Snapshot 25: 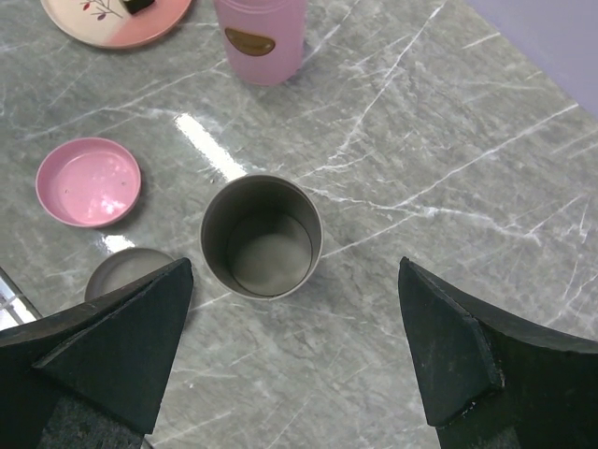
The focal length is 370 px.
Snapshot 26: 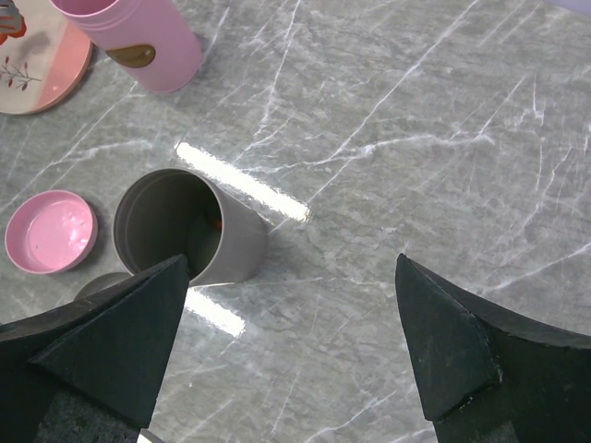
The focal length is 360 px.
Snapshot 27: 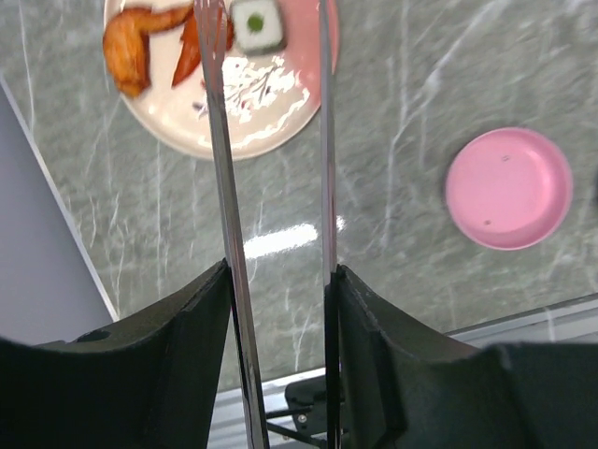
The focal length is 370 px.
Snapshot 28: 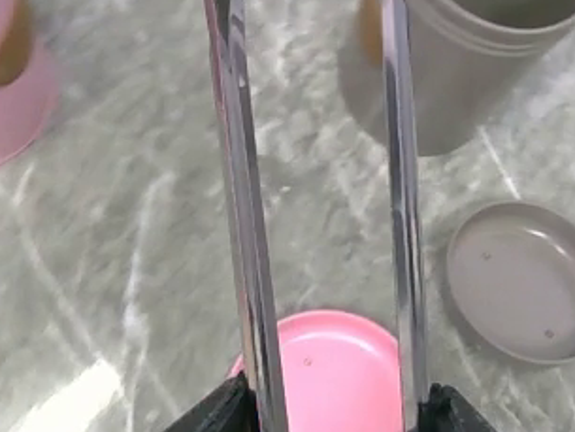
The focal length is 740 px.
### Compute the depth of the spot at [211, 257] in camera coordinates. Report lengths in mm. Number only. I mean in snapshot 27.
392

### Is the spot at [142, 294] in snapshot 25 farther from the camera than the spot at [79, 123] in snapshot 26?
No.

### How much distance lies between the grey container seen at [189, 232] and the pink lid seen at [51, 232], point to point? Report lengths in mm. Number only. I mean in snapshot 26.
196

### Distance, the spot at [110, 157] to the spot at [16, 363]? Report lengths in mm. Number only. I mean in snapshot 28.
130

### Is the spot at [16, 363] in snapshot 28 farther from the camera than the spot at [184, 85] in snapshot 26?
No.

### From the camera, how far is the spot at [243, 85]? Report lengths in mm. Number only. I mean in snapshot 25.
493

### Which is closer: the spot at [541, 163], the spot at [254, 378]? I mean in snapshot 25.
spot at [254, 378]

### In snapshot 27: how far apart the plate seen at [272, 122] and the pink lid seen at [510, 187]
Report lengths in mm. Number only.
239

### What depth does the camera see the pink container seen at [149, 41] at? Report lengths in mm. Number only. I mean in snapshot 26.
411

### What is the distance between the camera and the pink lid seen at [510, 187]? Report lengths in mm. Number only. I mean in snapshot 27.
354

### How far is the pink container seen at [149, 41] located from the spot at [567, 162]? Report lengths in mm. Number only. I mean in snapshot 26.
504

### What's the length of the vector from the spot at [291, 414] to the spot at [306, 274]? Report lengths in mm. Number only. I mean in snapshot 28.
86

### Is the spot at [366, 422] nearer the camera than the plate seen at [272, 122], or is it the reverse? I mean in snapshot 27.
spot at [366, 422]

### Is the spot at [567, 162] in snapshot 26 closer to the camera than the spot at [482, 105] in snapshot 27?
No.

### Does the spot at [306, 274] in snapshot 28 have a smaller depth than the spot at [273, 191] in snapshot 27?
No.

